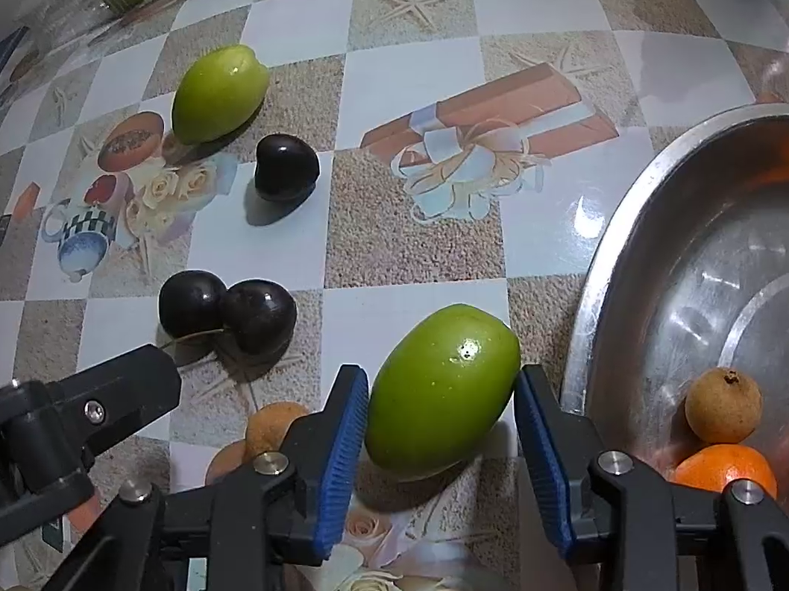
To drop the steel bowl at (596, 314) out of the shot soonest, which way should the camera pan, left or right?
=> Left.
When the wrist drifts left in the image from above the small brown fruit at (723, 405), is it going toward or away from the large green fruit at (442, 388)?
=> Toward.
